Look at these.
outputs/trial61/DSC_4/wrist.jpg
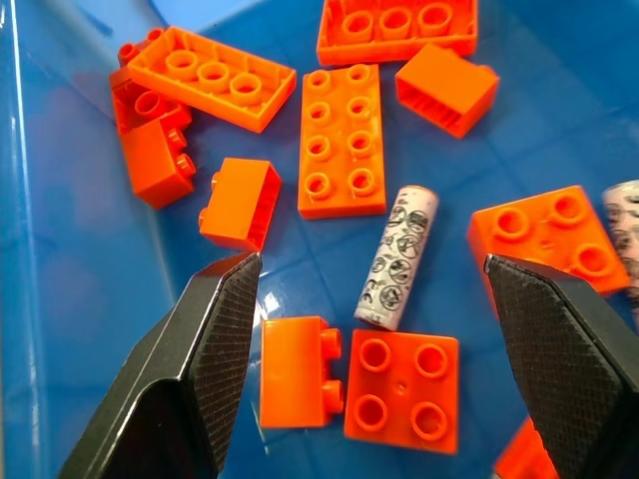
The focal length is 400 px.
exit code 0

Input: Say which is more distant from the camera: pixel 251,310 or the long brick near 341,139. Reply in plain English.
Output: That's the long brick near 341,139.
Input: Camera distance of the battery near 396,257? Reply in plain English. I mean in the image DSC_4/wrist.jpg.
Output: About 13.0cm.
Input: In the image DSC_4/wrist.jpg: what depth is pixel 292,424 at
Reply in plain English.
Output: It's 11.3cm away.
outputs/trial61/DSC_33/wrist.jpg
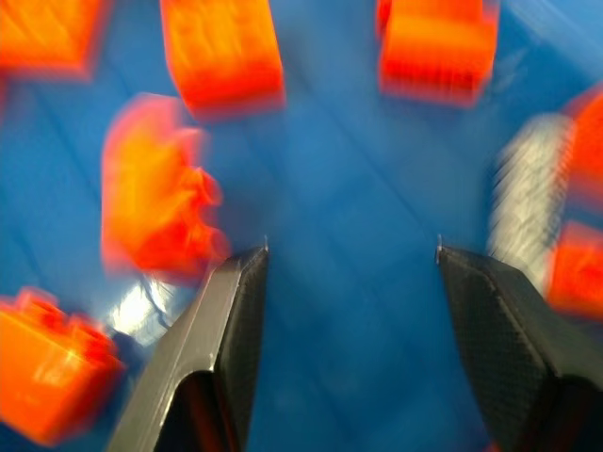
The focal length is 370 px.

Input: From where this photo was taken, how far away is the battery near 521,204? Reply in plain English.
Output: It's 9.9cm away.
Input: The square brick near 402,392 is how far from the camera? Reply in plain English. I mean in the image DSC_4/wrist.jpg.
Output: 11.4cm or so.
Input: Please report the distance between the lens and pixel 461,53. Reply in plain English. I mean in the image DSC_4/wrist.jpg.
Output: That's 16.2cm.
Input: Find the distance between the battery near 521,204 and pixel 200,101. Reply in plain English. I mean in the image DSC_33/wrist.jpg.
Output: It's about 9.6cm.
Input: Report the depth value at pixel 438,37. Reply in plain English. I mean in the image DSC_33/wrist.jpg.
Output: Close to 10.7cm.
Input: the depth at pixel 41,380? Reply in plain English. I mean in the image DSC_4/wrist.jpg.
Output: 8.4cm, roughly.
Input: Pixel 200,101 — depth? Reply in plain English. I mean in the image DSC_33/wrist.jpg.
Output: 11.3cm, roughly.
